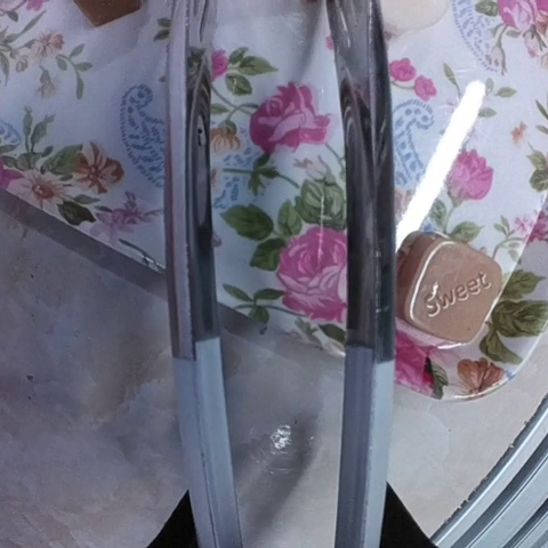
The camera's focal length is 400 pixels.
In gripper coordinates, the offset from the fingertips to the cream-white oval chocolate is 0.032 meters to the right, 0.110 meters up and 0.048 meters forward.
